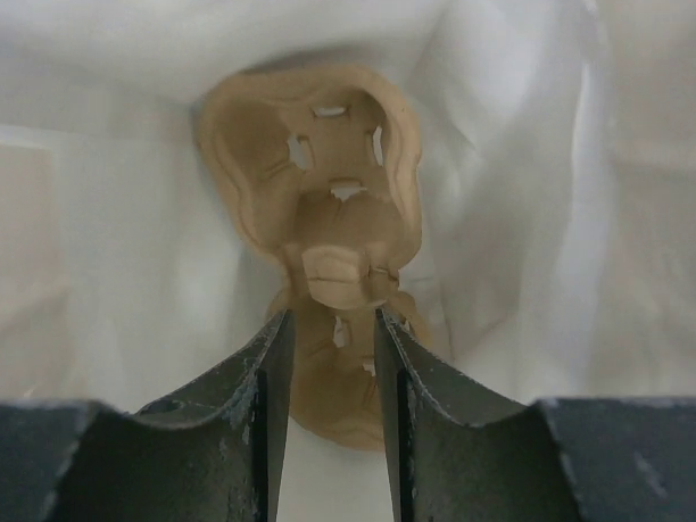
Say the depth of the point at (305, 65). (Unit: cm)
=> 18.2 centimetres
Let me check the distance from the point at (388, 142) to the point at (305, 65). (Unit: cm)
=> 4.7 centimetres
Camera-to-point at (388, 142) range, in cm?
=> 18.8 centimetres
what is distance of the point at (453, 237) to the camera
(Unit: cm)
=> 32.5 centimetres
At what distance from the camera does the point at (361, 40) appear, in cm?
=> 17.2 centimetres
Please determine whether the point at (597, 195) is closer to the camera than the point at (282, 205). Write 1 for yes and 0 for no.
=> 1
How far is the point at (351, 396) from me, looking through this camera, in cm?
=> 27.4 centimetres
